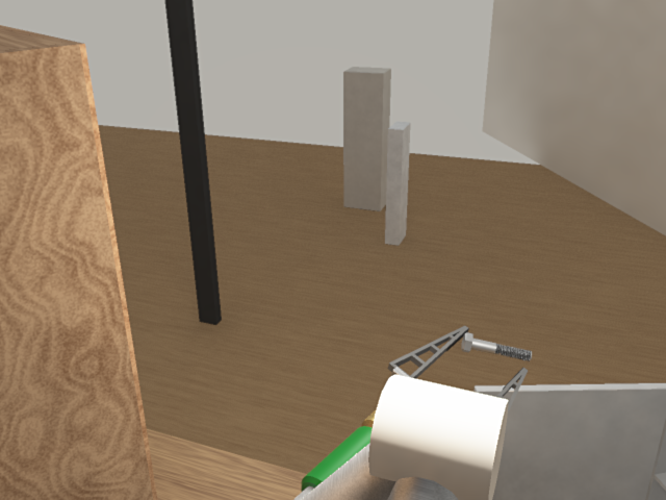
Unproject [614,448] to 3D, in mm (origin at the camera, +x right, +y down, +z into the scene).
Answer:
(435, 307, 1049)

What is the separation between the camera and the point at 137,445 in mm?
314

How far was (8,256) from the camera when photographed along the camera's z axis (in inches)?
9.61

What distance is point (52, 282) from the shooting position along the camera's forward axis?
0.259 meters

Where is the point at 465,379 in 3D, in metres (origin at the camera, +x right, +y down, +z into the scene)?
(0.472, 0.462, 2.396)

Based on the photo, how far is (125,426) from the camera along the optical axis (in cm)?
30.5

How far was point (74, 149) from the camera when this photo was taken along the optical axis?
0.816 ft

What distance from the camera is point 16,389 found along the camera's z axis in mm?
262

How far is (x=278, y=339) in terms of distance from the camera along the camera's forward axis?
2.641 metres

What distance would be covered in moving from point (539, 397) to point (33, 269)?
0.888 m

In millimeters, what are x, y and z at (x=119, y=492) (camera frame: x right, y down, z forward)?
(-102, 116, 315)

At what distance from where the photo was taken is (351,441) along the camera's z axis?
0.491 meters

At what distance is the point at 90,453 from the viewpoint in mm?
296
